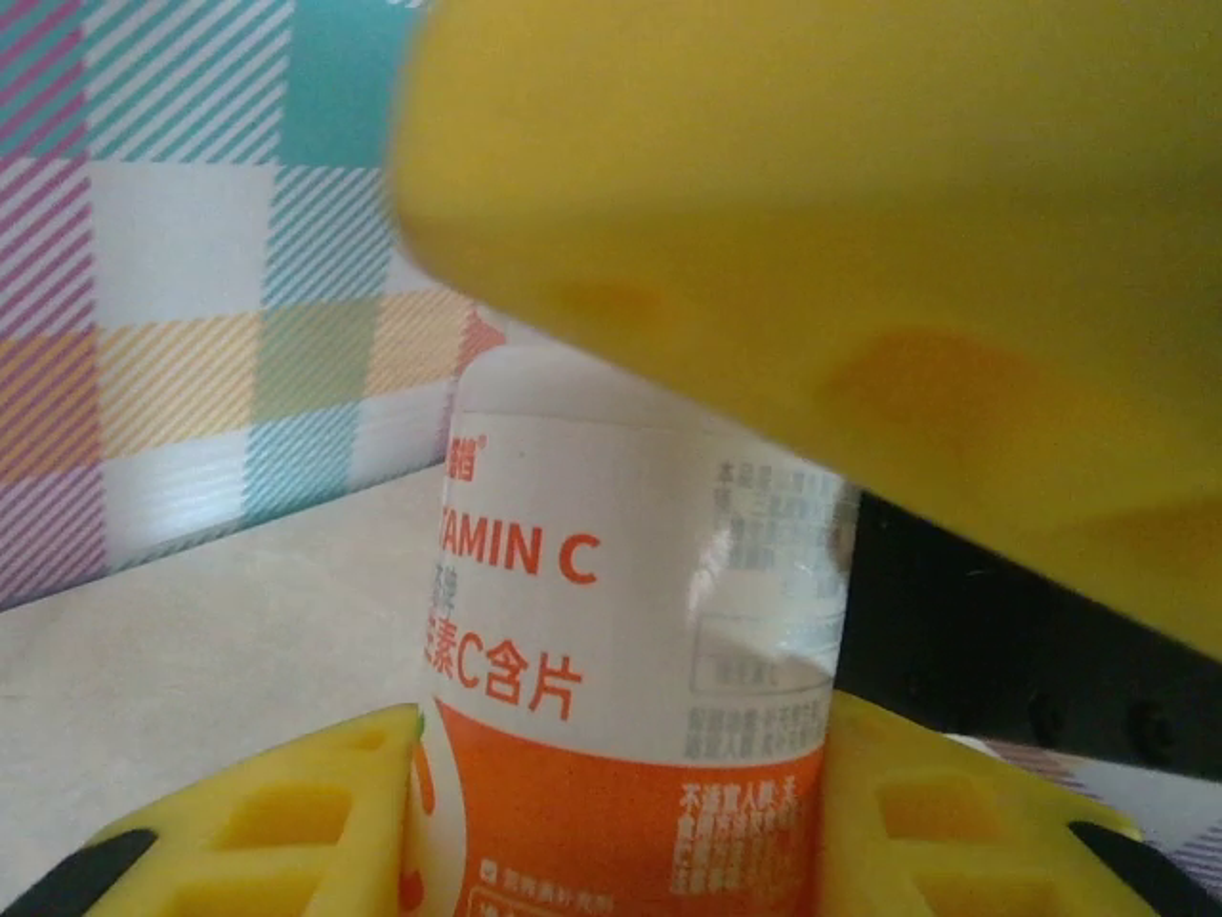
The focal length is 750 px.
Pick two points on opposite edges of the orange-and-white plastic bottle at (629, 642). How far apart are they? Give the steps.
Real size ≈ 4.1 cm
Opposite edges: (428, 623), (835, 662)
Size in the image = √((835 - 428)² + (662 - 623)²) = 409 px
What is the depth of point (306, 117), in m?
0.391
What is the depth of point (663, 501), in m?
0.066
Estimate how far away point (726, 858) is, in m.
0.067
